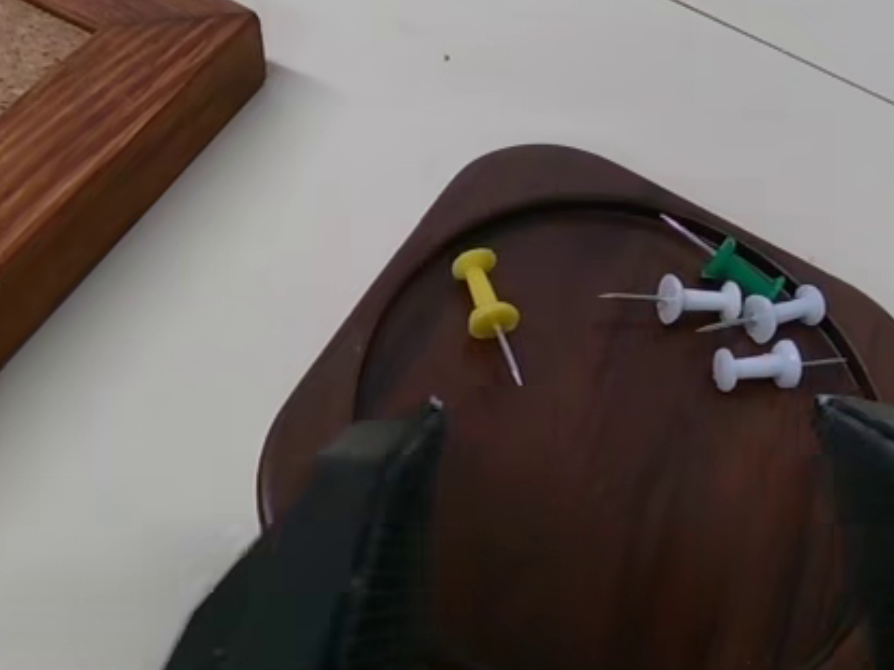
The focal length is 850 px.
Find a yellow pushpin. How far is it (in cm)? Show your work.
Position in the image: (494, 317)
Opposite edges: (466, 253), (519, 385)
Size in pixels = sqrt((519 - 466)^2 + (385 - 253)^2) = 142 px
Physical size: about 2.7 cm
Distance = focal length * physical size / size in pixels = 850 * 2.7 / 142 = 16.2 cm
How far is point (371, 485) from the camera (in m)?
0.076
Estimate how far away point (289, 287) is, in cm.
16.4
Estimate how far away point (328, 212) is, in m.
0.174
